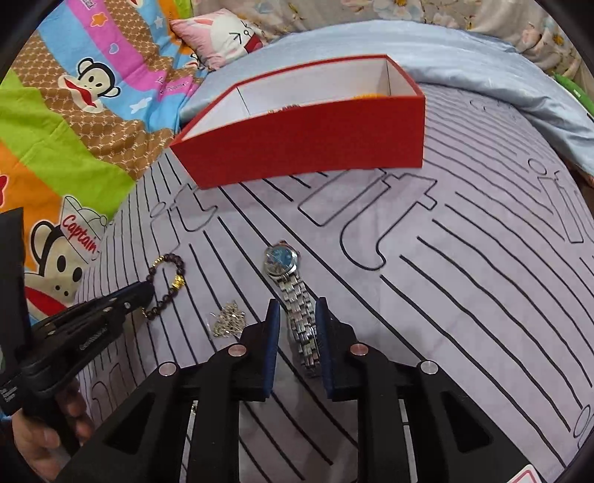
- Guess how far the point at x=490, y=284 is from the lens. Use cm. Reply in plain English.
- Depth: 10.2 cm.
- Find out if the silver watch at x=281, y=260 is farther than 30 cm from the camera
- no
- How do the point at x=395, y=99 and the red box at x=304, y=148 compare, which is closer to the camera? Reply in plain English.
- The nearer one is the point at x=395, y=99.
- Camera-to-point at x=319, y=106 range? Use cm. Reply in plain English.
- 13.7 cm.
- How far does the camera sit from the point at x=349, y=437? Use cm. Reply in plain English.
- Approximately 8.7 cm.
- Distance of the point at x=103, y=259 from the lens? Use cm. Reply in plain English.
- Depth: 24.2 cm.
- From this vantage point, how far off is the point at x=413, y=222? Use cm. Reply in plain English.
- Around 14.2 cm.
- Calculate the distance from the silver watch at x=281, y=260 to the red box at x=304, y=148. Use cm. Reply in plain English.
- Somewhere around 9.2 cm.
